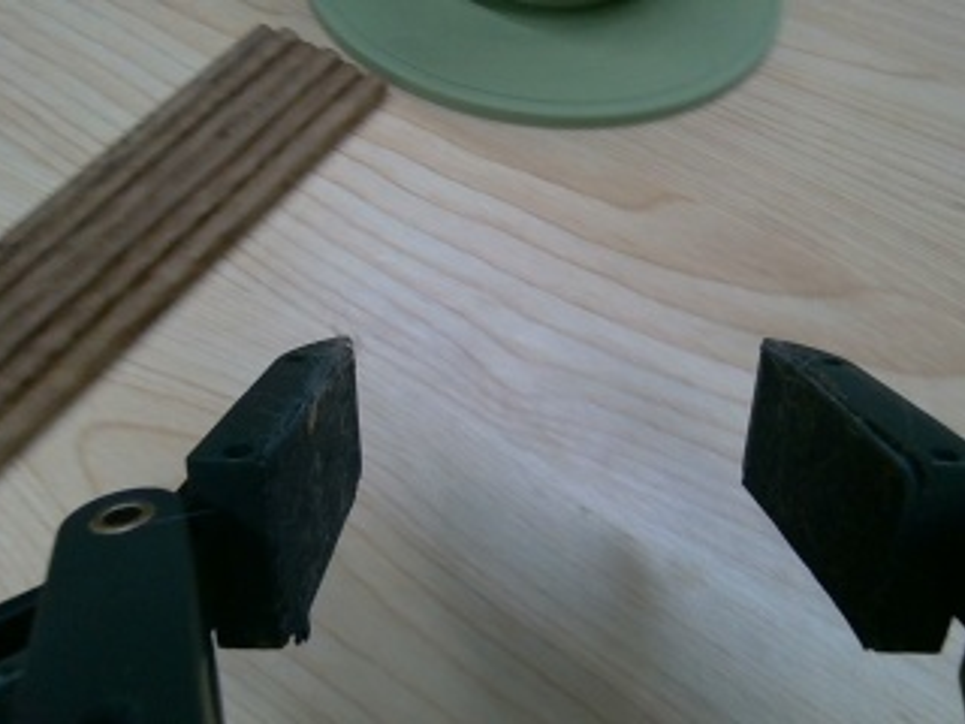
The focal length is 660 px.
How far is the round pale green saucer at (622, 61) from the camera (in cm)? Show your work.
True size ≈ 12.1 cm
Edges: (360, 63), (758, 63)
Size in the image = 758 − 360 = 398 px
Distance = focal length × true size ÷ size in the image = 660 × 12.1 ÷ 398 = 20.1 cm
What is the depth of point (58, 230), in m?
0.151
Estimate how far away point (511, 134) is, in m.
0.183
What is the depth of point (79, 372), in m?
0.137
